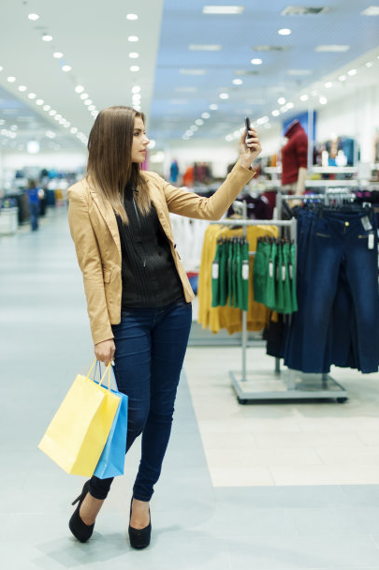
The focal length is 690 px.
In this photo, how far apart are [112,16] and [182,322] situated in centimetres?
771

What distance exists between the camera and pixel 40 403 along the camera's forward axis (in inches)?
167

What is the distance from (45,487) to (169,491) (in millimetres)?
554

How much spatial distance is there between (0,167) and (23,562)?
132 ft

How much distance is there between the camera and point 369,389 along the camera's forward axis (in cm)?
458

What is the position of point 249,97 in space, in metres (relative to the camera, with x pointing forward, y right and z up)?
(18.68, 1.61, 5.05)

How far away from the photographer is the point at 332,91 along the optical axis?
16.3 metres

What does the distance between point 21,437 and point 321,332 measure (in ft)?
5.84

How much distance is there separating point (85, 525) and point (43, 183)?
28469 mm

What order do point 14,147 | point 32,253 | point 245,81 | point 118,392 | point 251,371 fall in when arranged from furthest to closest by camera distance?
point 14,147, point 245,81, point 32,253, point 251,371, point 118,392

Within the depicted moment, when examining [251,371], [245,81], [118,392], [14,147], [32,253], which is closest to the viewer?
[118,392]

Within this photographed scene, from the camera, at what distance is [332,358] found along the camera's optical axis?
13.5ft

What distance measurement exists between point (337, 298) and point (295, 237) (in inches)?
17.2

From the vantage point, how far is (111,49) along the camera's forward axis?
11.6 metres

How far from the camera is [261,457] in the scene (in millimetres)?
3420

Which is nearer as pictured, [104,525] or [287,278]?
[104,525]

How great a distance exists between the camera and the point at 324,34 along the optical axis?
411 inches

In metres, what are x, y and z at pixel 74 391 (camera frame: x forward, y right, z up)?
(2.39, -0.40, -0.37)

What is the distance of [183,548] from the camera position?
100 inches

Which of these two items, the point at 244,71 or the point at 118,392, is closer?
the point at 118,392

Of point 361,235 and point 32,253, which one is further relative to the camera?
point 32,253

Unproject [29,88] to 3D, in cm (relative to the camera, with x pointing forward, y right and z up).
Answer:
(1667, -384, 471)

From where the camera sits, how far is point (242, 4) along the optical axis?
28.0 ft
